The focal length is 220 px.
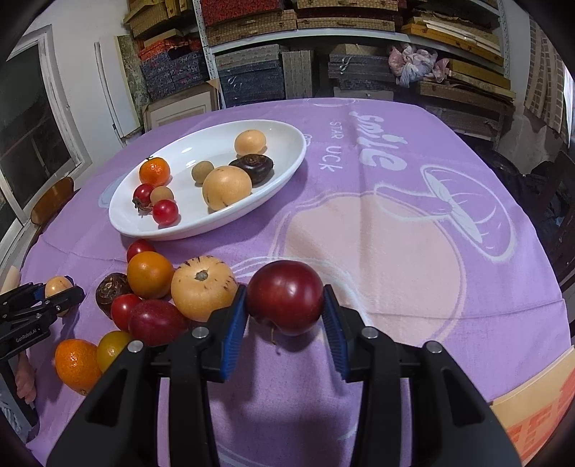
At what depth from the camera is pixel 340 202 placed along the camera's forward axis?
20.3cm

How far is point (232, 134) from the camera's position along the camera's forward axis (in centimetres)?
32.2

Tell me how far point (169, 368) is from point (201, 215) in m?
0.164

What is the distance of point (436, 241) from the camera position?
156mm

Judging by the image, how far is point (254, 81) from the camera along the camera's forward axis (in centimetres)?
106.7

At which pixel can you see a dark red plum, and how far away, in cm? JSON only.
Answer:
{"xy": [285, 296], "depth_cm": 10.1}

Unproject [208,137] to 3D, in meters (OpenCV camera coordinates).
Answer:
(-0.124, -0.165, 0.326)

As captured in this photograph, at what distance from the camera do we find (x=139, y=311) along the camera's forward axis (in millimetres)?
106

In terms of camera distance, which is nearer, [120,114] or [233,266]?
[233,266]

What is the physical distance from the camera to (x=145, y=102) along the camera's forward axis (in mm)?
1201

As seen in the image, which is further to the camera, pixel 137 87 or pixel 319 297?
pixel 137 87

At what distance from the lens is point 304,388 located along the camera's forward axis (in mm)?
101

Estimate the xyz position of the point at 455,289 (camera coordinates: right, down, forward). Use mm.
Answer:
(127, 39, 124)

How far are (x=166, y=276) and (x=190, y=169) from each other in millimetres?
198

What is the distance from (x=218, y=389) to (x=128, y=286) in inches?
4.44

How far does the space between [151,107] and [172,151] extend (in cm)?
138.5

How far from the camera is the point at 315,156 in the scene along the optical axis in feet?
0.897
